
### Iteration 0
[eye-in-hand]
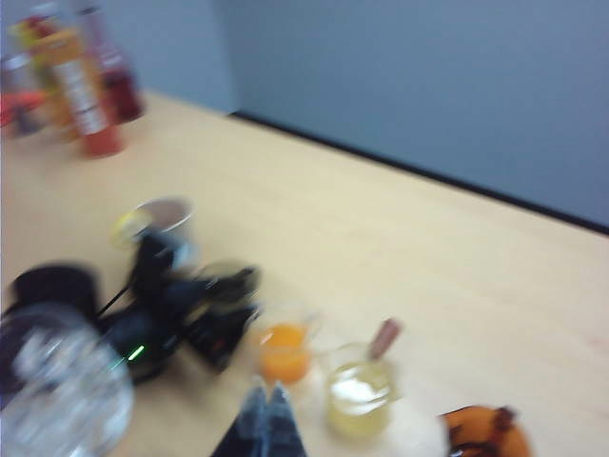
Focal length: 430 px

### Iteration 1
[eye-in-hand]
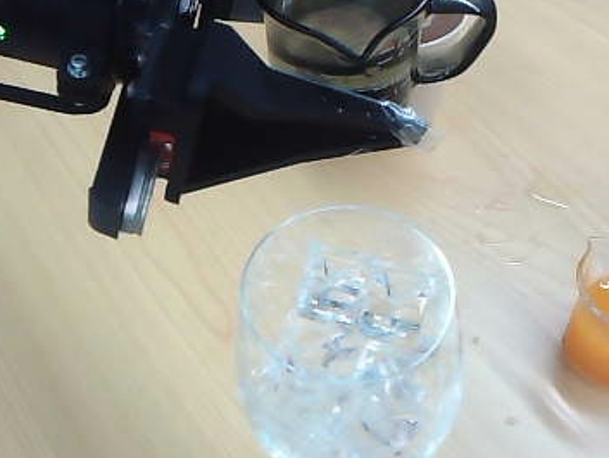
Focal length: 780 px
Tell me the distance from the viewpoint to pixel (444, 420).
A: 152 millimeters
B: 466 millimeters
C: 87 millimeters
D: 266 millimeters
D
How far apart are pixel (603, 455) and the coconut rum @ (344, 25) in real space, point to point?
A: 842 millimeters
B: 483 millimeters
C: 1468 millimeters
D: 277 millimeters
D
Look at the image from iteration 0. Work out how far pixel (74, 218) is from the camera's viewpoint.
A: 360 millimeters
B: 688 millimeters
B
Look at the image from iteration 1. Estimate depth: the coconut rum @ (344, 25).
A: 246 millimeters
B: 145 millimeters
A
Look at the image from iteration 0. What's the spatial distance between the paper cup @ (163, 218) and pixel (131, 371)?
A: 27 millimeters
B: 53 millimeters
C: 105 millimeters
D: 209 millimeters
D
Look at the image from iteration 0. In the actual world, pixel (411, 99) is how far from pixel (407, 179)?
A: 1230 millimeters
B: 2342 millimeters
A
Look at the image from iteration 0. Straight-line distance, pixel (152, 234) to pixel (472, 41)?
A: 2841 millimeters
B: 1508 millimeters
B
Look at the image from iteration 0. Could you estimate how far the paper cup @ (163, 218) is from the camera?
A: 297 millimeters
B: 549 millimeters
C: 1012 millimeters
B
